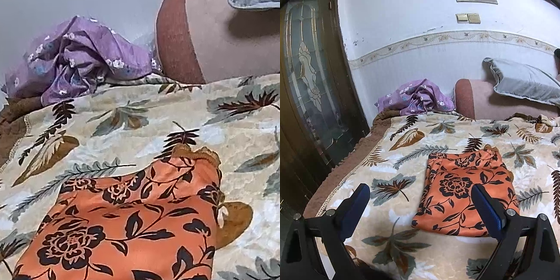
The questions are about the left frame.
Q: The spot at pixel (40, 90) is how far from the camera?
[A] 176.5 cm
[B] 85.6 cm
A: [B]
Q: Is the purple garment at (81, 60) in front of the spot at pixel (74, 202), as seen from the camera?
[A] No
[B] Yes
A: [A]
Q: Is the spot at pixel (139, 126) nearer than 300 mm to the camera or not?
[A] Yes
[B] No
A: [B]
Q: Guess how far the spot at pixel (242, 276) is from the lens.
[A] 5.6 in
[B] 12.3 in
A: [B]
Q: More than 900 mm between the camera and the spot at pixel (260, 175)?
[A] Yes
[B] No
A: [B]
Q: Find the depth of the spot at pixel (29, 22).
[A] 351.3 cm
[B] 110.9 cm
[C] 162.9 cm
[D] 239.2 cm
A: [B]
